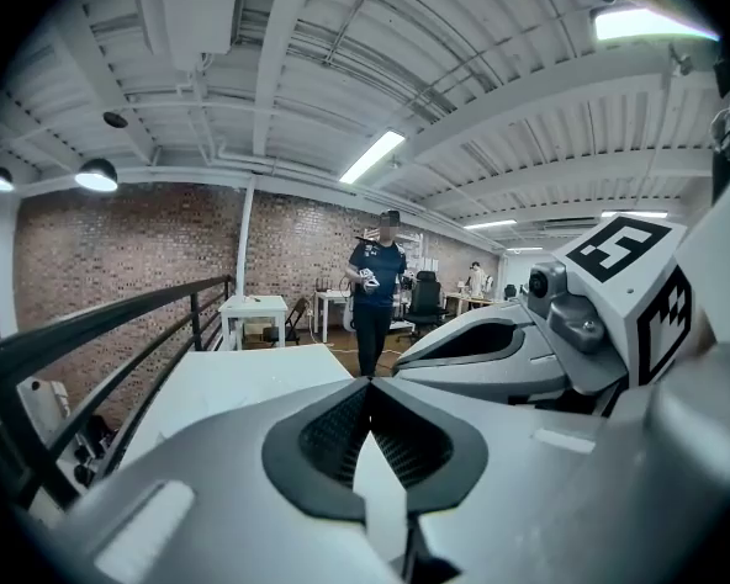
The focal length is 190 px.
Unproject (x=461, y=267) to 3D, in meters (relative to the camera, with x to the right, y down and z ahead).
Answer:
(2.950, -0.730, 5.254)

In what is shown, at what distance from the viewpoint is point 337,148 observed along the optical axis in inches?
90.53

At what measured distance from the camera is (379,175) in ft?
9.130

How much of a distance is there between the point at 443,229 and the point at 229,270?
191.41 inches

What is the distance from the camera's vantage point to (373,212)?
3.549 metres

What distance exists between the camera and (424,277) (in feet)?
10.254

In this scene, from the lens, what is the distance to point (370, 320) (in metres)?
1.616

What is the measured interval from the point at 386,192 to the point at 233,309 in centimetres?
302.2

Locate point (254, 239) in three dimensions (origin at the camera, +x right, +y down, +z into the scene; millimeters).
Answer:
(-1734, -818, 2625)

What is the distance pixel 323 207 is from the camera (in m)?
3.115

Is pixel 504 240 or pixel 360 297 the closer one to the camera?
pixel 360 297

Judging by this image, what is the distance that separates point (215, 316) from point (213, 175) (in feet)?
7.130

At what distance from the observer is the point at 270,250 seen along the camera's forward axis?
2.769m

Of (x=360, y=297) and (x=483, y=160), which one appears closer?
(x=360, y=297)

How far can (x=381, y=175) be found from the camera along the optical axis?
8.982 feet

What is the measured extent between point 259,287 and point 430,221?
4.049 metres

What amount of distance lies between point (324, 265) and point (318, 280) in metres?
0.285

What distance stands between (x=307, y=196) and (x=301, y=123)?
1229 millimetres

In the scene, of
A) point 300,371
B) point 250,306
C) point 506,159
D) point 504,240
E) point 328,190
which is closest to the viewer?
point 300,371

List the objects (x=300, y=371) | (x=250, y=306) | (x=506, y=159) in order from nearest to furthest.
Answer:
(x=300, y=371)
(x=250, y=306)
(x=506, y=159)

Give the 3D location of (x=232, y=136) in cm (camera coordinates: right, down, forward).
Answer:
(-181.9, -211.3, 175.3)

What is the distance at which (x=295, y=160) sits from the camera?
8.500 ft

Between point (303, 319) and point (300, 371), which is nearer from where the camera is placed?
point (300, 371)
